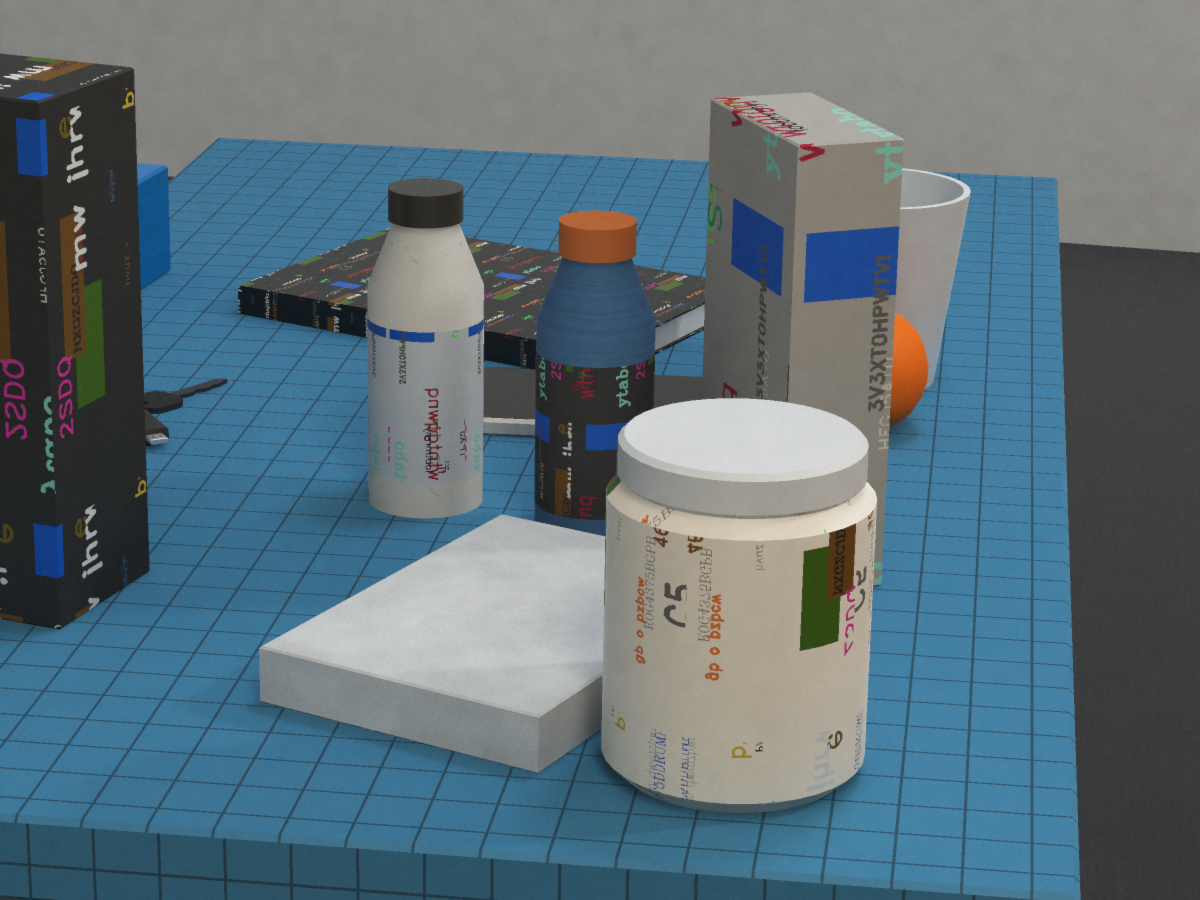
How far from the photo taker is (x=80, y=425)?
1.121 m

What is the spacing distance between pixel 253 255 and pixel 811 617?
0.717 meters

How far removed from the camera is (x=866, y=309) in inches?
45.07

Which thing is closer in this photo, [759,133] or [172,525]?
[759,133]

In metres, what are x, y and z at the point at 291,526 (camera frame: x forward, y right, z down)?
(1.236, -0.123, 0.031)

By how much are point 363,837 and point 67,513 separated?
0.707ft

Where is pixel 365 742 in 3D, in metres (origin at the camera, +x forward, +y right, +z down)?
(1.039, -0.079, 0.098)

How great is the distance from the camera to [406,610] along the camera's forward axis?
109.5 cm

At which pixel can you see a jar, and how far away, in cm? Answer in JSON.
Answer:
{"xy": [737, 604], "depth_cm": 96.2}

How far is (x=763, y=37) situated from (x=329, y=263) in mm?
2713

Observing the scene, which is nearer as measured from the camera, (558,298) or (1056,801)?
(1056,801)

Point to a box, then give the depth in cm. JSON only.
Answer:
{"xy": [462, 648], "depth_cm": 106.3}

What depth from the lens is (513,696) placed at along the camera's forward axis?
102.4 centimetres

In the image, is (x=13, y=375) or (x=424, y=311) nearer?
(x=13, y=375)

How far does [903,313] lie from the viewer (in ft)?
4.583

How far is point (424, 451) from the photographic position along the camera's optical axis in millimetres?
1238

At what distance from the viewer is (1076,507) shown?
318.7 cm

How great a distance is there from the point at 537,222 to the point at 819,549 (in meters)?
0.760

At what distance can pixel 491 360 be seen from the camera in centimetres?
145.2
